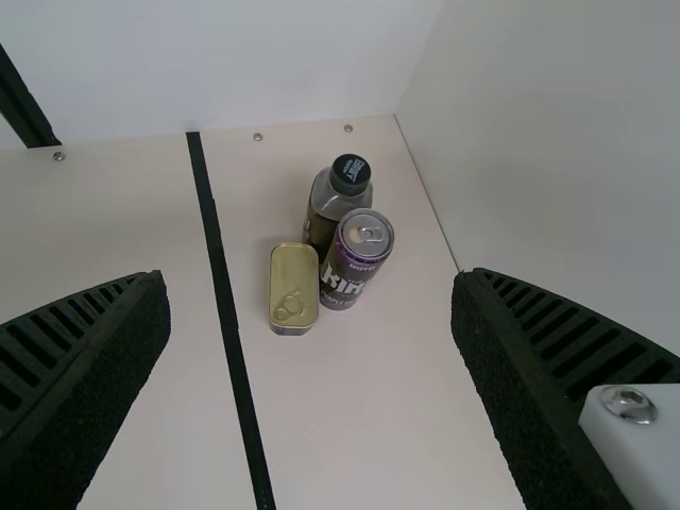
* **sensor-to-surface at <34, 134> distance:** 0.515 metres.
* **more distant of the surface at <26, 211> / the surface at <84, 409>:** The surface at <26, 211>.
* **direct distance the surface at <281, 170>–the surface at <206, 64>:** 0.163 metres.
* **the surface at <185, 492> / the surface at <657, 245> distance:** 0.474 metres.
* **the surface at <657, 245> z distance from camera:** 0.322 metres.
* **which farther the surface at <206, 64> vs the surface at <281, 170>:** The surface at <281, 170>.
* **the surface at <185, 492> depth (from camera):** 0.407 metres.
